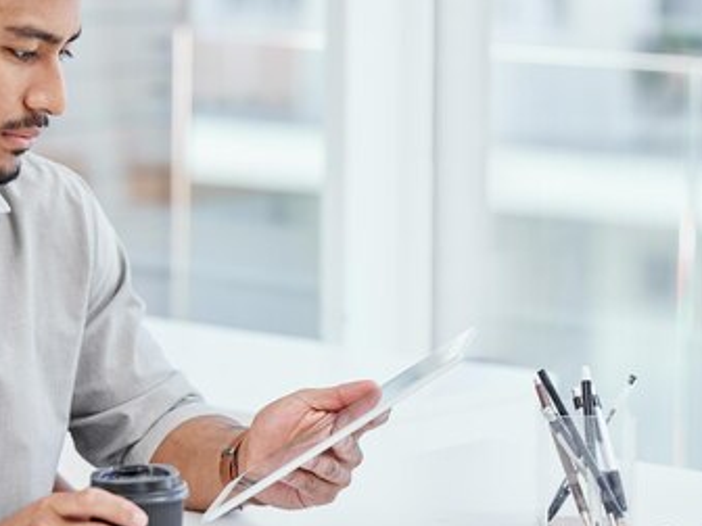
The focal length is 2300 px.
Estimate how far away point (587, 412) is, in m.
2.119
